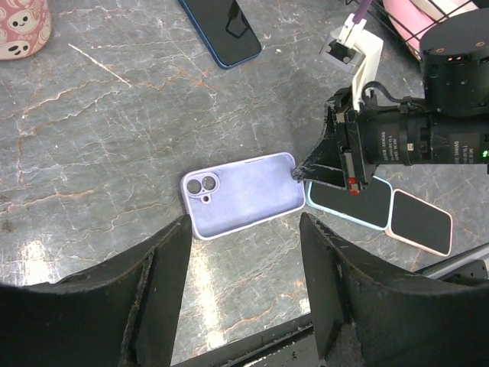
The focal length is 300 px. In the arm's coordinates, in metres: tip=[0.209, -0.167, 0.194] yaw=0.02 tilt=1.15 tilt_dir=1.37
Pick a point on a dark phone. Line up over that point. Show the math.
Dark phone: at (221, 27)
Where the gripper would land: (168, 238)
Offset right in the image ≈ 0.047 m
Offset up in the image ≈ 0.260 m
Image right, in the arm's axes = (cos(yaw), sin(yaw)) = (cos(0.02), sin(0.02)) = (1.000, 0.020)
Image up, in the arm's axes = (-sin(yaw), cos(yaw)) = (-0.020, 1.000)
Move = offset right × image right + offset up × image up = 0.047 × (1.000, 0.020) + 0.260 × (-0.020, 1.000) = (0.042, 0.261) m
Target = tip + move = (0.209, -0.167) + (0.042, 0.261) = (0.251, 0.094) m
Length of the move = √(0.042² + 0.261²) = 0.264 m
Lined up before the move (within 0.02 m)? 0.264 ≥ 0.02, so no
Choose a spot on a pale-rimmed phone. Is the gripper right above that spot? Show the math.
Pale-rimmed phone: at (348, 206)
Where the gripper would land: (168, 238)
Offset right in the image ≈ 0.239 m
Offset up in the image ≈ 0.046 m
Image right, in the arm's axes = (cos(yaw), sin(yaw)) = (cos(0.02), sin(0.02)) = (1.000, 0.020)
Image up, in the arm's axes = (-sin(yaw), cos(yaw)) = (-0.020, 1.000)
Move = offset right × image right + offset up × image up = 0.239 × (1.000, 0.020) + 0.046 × (-0.020, 1.000) = (0.238, 0.051) m
Target = tip + move = (0.209, -0.167) + (0.238, 0.051) = (0.447, -0.116) m
Length of the move = √(0.238² + 0.051²) = 0.243 m
Lined up (within 0.02 m)? 0.243 ≥ 0.02, so no
